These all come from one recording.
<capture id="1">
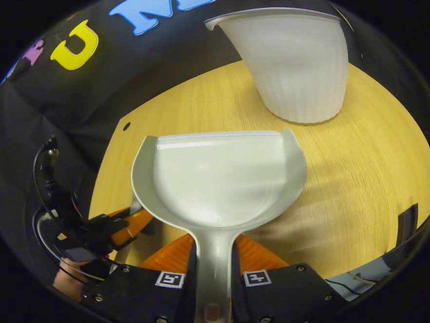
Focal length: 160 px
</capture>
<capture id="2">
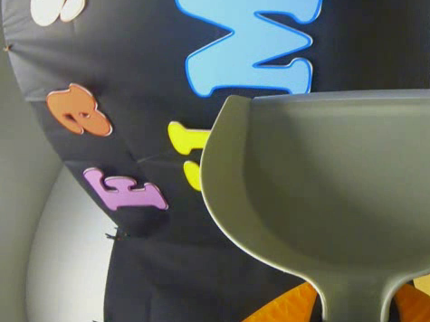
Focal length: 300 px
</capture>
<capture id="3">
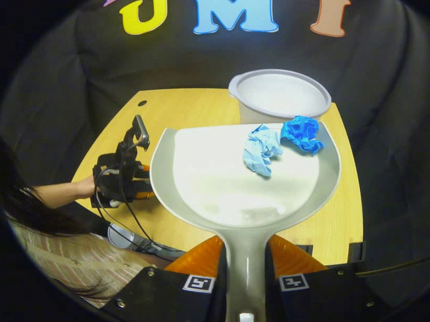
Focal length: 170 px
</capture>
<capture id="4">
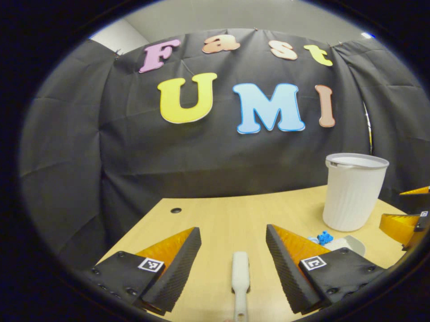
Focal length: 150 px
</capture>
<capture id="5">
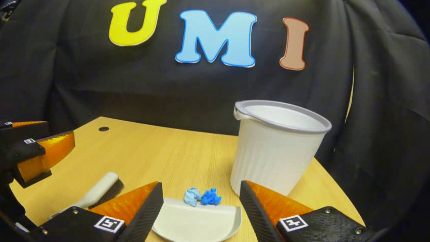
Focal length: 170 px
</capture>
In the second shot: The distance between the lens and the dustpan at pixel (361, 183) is 14.4 cm.
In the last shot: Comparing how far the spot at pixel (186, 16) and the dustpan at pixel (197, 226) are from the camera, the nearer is the dustpan at pixel (197, 226).
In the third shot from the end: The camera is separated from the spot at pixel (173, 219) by 43.7 cm.
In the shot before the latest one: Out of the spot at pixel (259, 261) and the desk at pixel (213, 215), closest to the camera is the spot at pixel (259, 261).
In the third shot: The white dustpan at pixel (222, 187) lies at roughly 17.0 cm from the camera.
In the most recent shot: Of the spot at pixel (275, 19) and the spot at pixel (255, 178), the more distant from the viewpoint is the spot at pixel (275, 19).
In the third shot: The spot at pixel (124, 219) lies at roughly 44.6 cm from the camera.
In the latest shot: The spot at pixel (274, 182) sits 27.7 cm from the camera.
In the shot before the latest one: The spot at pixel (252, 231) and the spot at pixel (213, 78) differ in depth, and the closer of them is the spot at pixel (252, 231).
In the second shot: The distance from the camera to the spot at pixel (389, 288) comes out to 9.3 cm.
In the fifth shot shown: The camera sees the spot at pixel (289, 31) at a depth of 56.3 cm.
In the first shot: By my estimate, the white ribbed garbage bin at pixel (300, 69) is 14.1 cm from the camera.
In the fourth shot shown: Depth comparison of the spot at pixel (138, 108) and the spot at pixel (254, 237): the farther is the spot at pixel (138, 108).
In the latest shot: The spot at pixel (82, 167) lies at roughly 32.8 cm from the camera.
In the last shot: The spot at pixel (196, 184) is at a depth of 38.7 cm.
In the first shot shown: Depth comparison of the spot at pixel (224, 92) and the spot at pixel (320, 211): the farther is the spot at pixel (224, 92).
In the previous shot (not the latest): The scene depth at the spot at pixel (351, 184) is 26.1 cm.
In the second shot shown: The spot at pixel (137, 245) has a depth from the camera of 150.7 cm.
